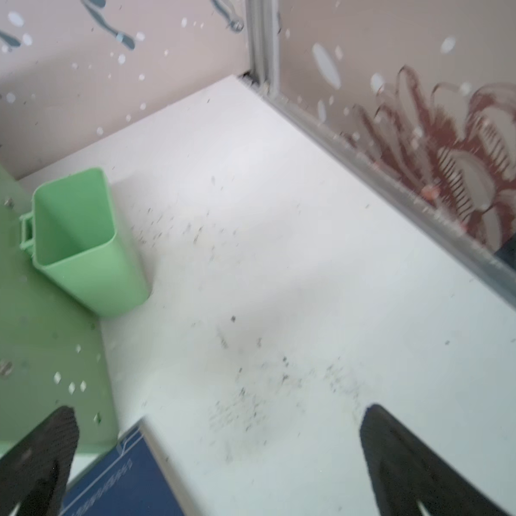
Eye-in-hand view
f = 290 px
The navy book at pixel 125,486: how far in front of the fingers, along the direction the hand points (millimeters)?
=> roughly 55 mm
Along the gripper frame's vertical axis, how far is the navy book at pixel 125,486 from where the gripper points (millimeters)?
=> 148 mm down
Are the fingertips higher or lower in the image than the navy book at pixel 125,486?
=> higher
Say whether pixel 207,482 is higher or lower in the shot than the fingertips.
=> lower
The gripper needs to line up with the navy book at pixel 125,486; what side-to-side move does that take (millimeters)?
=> 70 mm to the left
